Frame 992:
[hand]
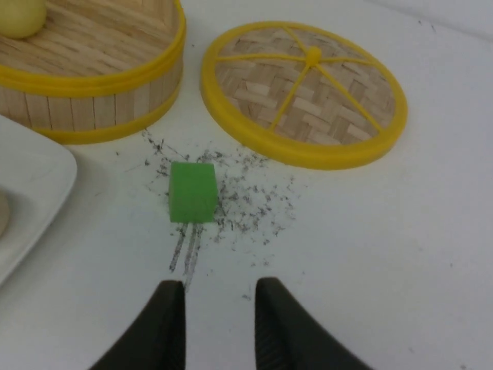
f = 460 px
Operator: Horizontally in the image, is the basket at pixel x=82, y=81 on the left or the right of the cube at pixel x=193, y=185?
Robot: left
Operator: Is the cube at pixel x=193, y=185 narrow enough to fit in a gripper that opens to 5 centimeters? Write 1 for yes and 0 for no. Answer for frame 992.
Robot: 1
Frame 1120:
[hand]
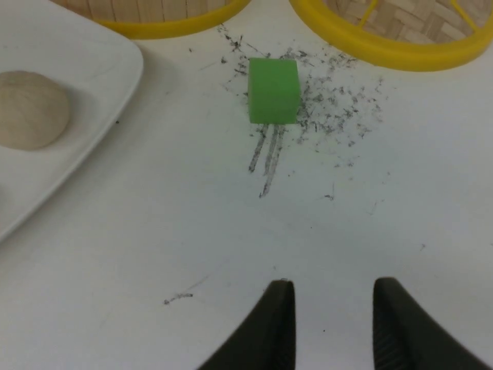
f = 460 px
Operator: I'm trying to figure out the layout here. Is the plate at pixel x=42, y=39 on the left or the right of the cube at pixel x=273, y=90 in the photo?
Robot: left
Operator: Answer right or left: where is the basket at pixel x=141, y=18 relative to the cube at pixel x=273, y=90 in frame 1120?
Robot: left
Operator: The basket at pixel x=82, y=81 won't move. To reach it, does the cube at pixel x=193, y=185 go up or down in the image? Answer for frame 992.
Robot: up
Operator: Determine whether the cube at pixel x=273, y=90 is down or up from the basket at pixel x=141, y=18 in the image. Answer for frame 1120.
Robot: down
